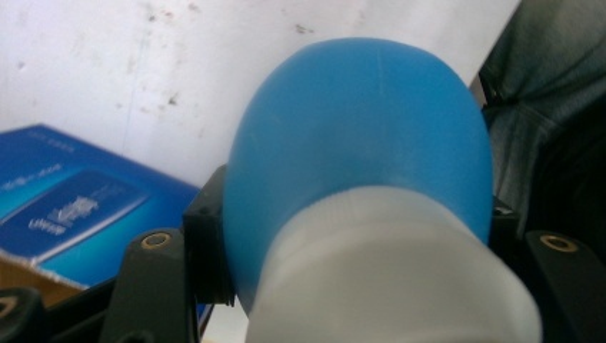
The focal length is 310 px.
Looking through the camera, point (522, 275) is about 3 in away.
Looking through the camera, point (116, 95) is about 12 in away.
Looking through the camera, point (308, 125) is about 3 in away.
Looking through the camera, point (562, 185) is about 14 in away.
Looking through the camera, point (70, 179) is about 11 in away.
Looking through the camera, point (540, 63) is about 15 in away.
